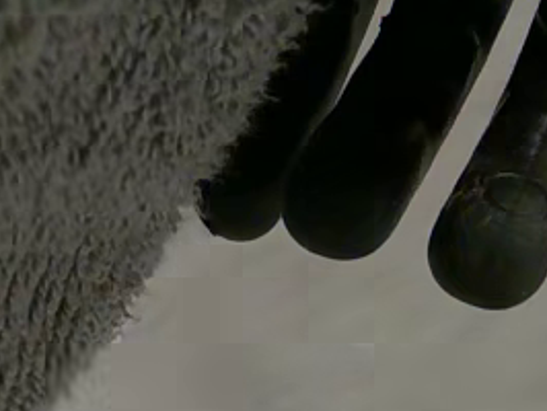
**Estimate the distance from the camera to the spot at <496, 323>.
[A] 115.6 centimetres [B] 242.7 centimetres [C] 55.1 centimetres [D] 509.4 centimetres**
C

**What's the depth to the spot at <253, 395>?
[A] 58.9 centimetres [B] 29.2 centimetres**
A

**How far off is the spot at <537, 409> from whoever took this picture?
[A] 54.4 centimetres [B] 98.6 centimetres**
A

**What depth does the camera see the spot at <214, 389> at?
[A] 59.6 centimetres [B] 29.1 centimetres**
A

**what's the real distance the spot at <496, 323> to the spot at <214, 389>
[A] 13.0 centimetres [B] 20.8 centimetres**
B

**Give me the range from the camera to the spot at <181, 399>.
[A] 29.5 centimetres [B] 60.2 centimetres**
B

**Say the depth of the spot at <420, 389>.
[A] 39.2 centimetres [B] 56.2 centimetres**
B

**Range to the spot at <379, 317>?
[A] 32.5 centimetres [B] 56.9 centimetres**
B

